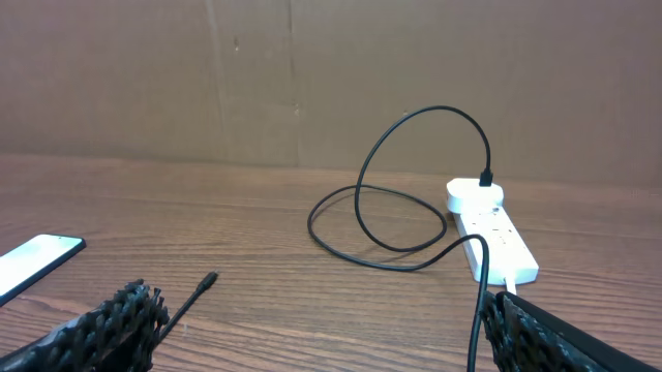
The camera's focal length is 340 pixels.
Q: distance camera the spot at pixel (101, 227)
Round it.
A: Around 47 centimeters.
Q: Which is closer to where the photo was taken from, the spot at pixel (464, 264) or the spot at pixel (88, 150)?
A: The spot at pixel (464, 264).
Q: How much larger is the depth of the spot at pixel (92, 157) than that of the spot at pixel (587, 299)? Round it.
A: Around 41 centimeters.
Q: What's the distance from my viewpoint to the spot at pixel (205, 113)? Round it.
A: Around 65 centimeters.
